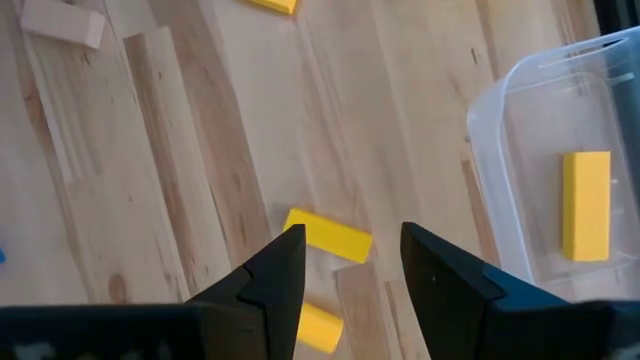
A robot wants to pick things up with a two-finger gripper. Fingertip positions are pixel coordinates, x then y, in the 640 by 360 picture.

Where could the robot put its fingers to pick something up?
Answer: [[480, 102], [512, 95]]

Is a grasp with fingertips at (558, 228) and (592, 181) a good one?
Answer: No

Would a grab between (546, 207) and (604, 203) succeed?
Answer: Yes

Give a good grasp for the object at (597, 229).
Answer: [[536, 203], [615, 200]]

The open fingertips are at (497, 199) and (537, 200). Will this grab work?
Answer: No

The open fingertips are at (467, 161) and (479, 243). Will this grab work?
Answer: No

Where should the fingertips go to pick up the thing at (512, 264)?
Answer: [[488, 234], [530, 237]]

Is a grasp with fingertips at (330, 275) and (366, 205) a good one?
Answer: Yes

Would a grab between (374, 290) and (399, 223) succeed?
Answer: No

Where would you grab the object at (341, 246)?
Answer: [[319, 257], [337, 207]]

